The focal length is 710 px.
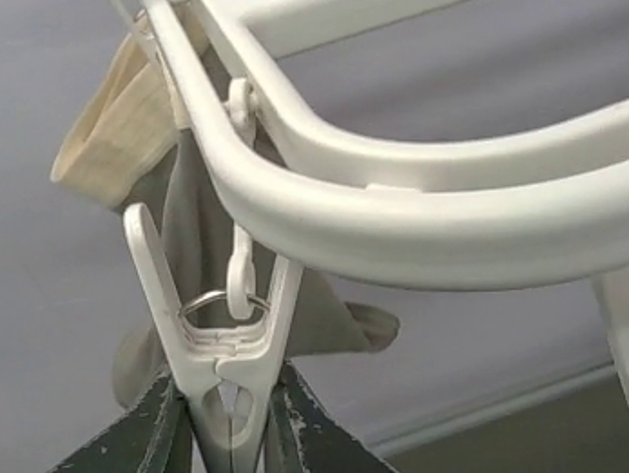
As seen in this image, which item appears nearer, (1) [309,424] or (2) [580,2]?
(1) [309,424]

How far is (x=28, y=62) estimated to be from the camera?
18.02 inches

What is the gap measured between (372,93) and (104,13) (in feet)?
0.66

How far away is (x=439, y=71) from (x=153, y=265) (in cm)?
46.8

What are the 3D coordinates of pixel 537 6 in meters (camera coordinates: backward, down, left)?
(-0.542, -0.167, -0.161)

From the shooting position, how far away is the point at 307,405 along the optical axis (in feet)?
0.37

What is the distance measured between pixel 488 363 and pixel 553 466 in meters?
0.12

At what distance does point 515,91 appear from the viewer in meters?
0.57

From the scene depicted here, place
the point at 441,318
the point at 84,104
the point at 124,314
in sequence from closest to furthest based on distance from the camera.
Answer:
the point at 84,104
the point at 124,314
the point at 441,318

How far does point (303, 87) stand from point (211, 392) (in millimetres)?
432

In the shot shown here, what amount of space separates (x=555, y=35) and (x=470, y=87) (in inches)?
2.84

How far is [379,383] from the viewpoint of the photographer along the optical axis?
0.68m

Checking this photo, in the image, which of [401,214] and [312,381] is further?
[312,381]

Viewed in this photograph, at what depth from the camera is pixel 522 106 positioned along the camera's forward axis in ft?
1.92

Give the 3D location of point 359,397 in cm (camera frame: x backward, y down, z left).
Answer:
(-68.0, 15.5, -4.2)

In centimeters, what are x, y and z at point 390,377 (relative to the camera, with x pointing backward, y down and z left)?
(-67.6, 13.4, -7.1)

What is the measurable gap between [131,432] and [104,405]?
1.804ft

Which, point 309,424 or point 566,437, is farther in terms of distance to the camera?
point 566,437

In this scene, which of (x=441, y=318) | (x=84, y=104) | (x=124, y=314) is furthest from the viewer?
(x=441, y=318)

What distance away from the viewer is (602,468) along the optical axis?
0.59 m

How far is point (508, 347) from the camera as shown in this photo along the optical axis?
0.69 metres

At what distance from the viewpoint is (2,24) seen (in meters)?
0.44

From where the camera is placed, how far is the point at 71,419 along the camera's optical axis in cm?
60.7
